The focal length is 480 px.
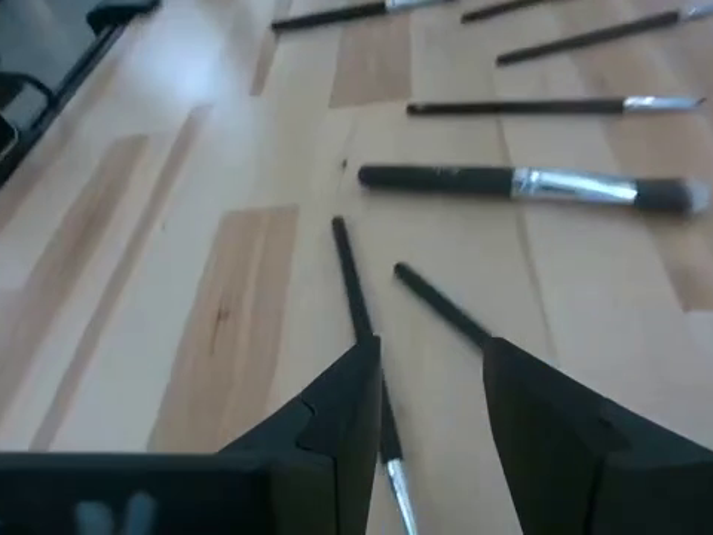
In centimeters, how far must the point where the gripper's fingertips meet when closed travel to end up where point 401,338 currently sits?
5.5

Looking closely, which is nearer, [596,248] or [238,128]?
[596,248]

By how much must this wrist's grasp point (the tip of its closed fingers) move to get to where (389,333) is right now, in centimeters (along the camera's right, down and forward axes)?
(-0.6, 0.4, 5.7)

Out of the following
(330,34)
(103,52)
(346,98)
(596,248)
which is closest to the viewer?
(596,248)

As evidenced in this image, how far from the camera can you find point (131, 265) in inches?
8.43

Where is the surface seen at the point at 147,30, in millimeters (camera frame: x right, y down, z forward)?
(-163, -185, 386)

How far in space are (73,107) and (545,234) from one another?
30.6 cm

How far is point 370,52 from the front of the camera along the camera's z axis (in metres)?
0.296

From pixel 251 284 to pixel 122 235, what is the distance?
0.258 ft

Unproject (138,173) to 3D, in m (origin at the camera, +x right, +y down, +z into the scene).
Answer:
(-0.113, -0.049, 0.259)

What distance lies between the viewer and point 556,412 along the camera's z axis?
6.8 centimetres

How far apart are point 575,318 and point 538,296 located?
0.014 metres

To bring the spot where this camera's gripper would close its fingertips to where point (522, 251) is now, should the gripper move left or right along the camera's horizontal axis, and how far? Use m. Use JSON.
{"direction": "right", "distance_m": 0.044}

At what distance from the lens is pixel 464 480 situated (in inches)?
5.13

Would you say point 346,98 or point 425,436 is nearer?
point 425,436

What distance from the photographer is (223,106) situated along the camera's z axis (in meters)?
0.287

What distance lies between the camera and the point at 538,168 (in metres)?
0.202

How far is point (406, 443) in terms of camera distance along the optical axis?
14.0 centimetres

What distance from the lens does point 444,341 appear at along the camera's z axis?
159 millimetres

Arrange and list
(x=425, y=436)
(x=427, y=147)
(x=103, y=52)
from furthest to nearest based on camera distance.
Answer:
(x=103, y=52) > (x=427, y=147) > (x=425, y=436)

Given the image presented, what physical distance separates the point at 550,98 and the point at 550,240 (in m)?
0.094

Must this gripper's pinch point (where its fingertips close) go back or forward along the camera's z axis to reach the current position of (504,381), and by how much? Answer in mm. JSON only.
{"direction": "back", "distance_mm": 21}

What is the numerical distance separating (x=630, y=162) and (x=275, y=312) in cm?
15.7

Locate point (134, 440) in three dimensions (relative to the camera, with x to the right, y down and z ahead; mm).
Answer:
(-72, 56, 160)

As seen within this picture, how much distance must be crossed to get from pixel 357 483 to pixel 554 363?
3.75 inches

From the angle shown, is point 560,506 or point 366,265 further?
point 366,265

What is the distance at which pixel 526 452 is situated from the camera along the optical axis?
0.256 ft
